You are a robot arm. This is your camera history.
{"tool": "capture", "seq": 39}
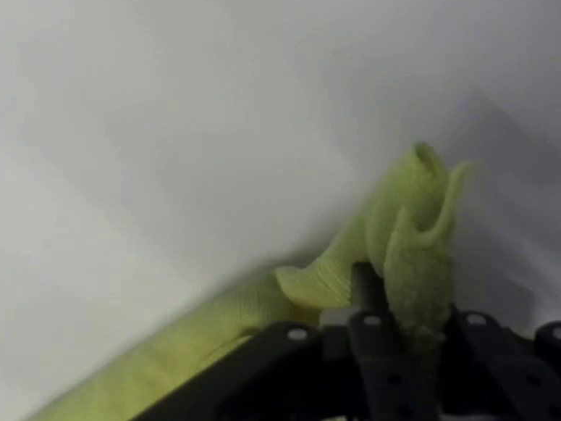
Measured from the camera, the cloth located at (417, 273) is 14.1 cm away.
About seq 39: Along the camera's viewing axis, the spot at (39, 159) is 21.9 cm out.
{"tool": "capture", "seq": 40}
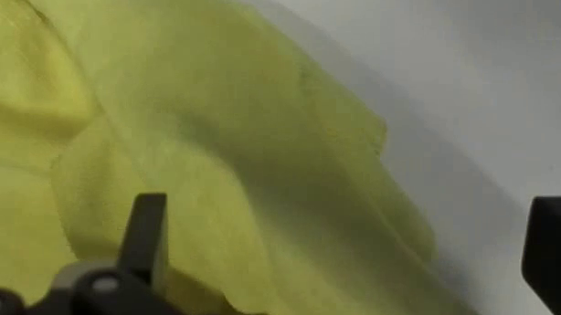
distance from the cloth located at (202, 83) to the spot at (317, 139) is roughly 4.7 cm
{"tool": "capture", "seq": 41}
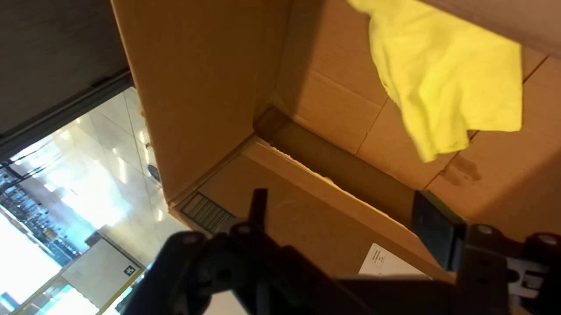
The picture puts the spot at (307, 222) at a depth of 43.6 cm.
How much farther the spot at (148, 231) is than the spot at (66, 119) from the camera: 183.0 cm.
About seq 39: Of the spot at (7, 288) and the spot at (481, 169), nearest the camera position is the spot at (481, 169).
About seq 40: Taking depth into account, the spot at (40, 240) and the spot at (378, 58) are 14.0 cm apart.
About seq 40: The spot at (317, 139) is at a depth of 24.2 cm.
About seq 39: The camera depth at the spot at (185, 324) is 21.6 cm.
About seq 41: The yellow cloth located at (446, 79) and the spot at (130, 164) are 312.7 cm apart.
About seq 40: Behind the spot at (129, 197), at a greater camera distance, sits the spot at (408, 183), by 3.9 cm.
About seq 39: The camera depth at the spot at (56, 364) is 24.0 cm.
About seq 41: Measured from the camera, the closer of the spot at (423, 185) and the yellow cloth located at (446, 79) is the yellow cloth located at (446, 79).
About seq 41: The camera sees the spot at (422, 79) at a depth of 35.5 cm.
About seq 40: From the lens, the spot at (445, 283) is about 27.2 cm away.
